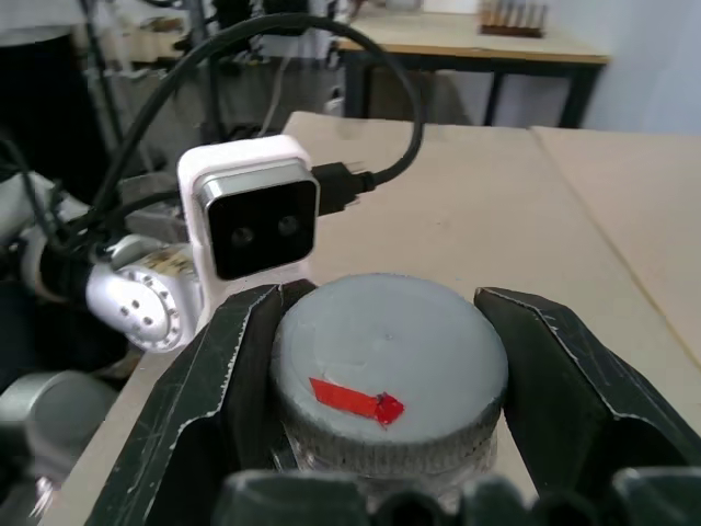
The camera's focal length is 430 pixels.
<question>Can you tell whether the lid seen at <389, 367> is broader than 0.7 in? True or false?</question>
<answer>True.</answer>
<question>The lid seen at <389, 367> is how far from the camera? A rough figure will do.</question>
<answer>3 in.</answer>
